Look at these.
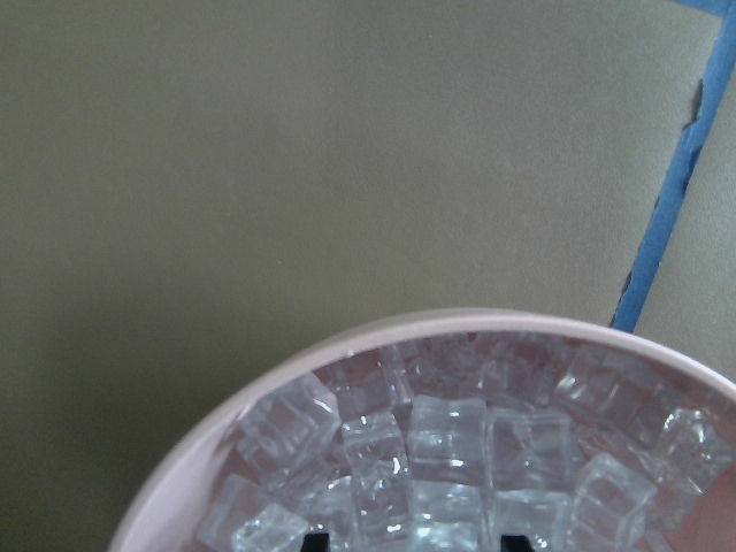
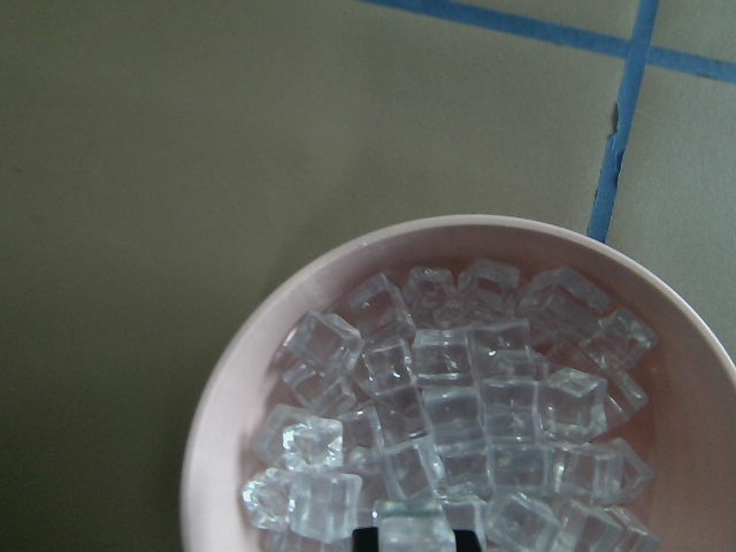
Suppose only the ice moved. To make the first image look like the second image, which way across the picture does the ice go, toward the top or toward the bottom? toward the top
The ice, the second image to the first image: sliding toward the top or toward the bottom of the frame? toward the bottom
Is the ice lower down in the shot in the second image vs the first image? no
